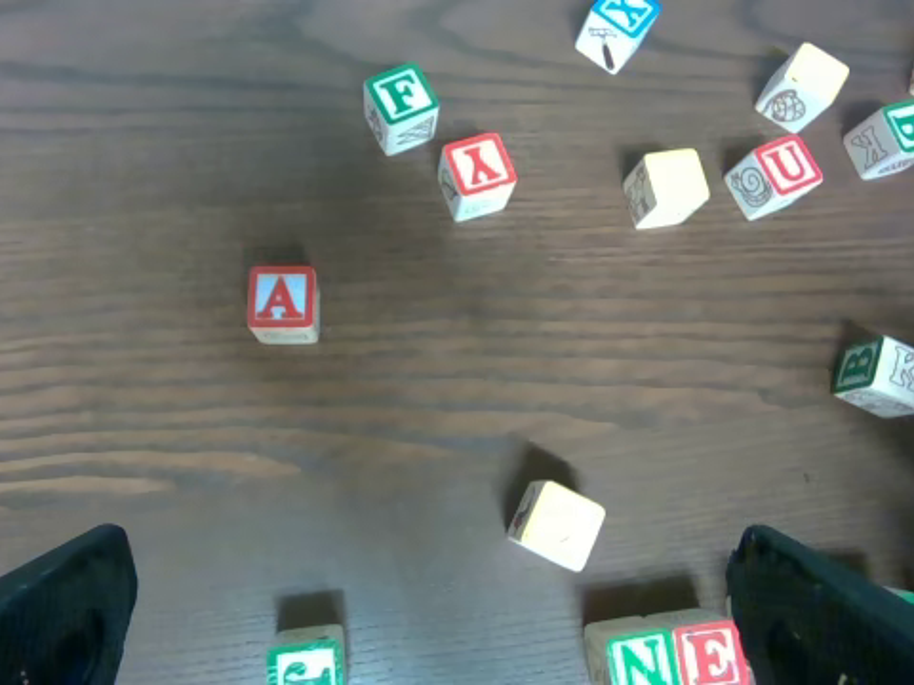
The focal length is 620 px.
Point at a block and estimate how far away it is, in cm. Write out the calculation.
Pixel: (806, 84)
Edge pixels: (777, 72), (828, 105)
Size in the image = sqrt((828 - 777)**2 + (105 - 72)**2) = 61 px
True size ~ 3.4 cm
Depth = focal length * true size / size in the image = 620 * 3.4 / 61 = 34.6 cm
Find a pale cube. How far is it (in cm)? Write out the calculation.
Pixel: (665, 187)
Edge pixels: (655, 152), (676, 223)
Size in the image = sqrt((676 - 655)**2 + (223 - 152)**2) = 74 px
True size ~ 4.0 cm
Depth = focal length * true size / size in the image = 620 * 4.0 / 74 = 33.5 cm
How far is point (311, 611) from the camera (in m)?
0.283
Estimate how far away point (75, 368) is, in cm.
30.0
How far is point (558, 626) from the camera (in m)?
0.291
